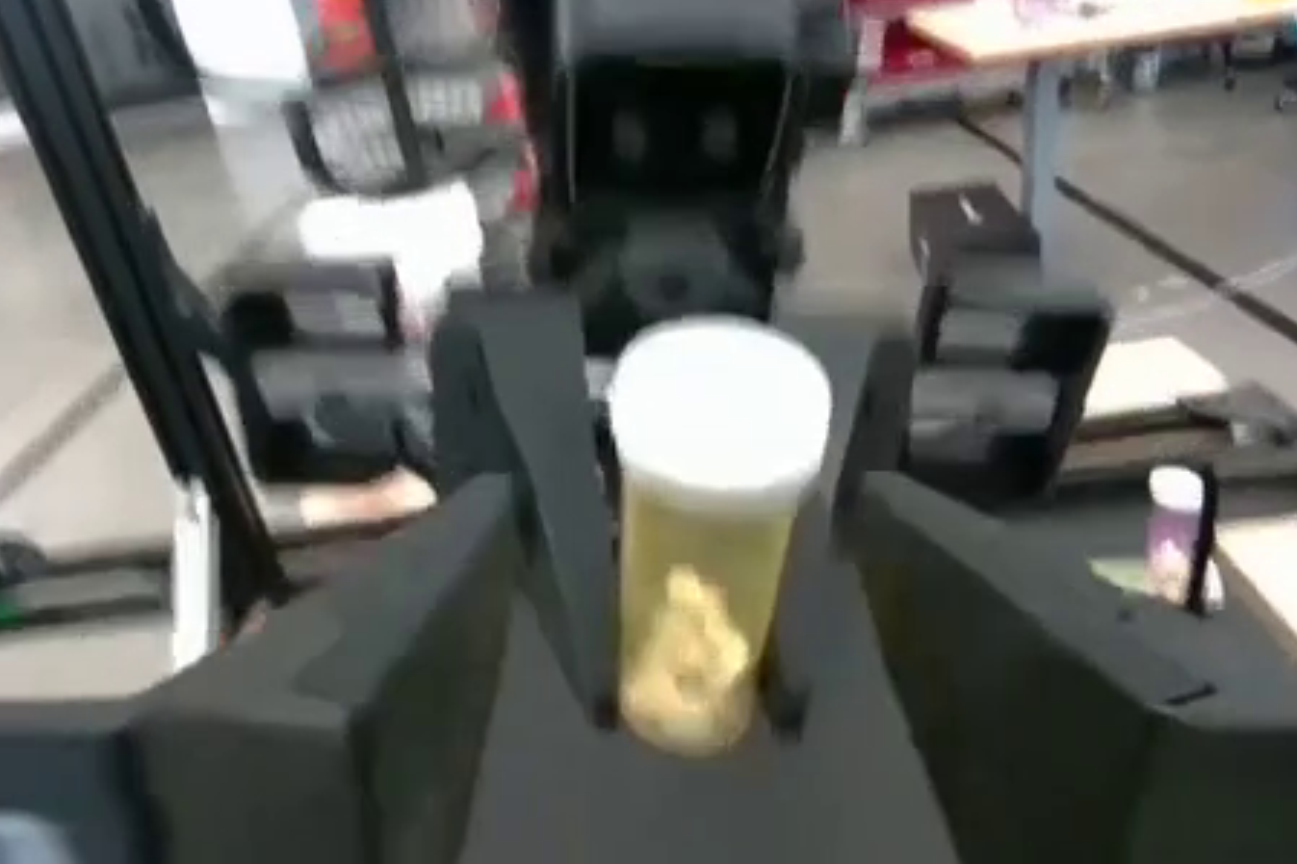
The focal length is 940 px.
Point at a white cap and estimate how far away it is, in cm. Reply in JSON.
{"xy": [720, 391], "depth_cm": 11.8}
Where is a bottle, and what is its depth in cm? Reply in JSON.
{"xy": [1177, 486], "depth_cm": 53.0}
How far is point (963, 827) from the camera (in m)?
0.08
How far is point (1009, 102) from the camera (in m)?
4.49
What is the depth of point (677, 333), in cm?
12.6
